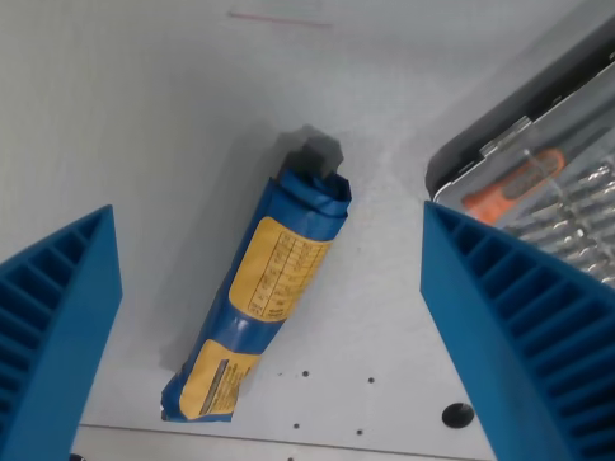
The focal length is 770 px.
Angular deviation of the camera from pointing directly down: 28°
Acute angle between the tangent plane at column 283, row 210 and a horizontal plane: 37°
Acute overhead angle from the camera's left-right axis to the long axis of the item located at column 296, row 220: 64°
